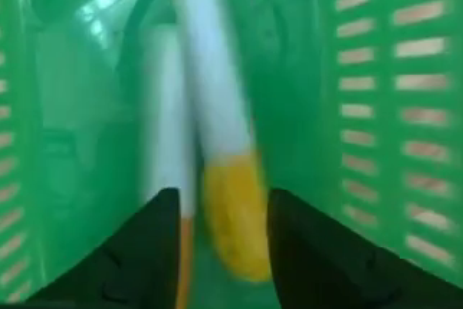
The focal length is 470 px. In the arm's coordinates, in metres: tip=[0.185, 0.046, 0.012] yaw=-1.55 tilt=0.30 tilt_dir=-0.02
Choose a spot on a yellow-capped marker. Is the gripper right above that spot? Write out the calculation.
Yellow-capped marker: pixel (220, 141)
Where the gripper would land: (227, 212)
Offset right in the image ≈ -0.002 m
Offset up in the image ≈ 0.017 m
Image right, in the arm's axes = (cos(yaw), sin(yaw)) = (cos(-1.55), sin(-1.55)) = (0.021, -1.000)
Image up, in the arm's axes = (-sin(yaw), cos(yaw)) = (1.000, 0.021)
Move = offset right × image right + offset up × image up = -0.002 × (0.021, -1.000) + 0.017 × (1.000, 0.021) = (0.017, 0.002) m
Target = tip + move = (0.185, 0.046) + (0.017, 0.002) = (0.202, 0.048) m
Distance to move = √(0.017² + 0.002²) = 0.017 m
Lined up (within 0.02 m)? 0.017 < 0.02, so yes
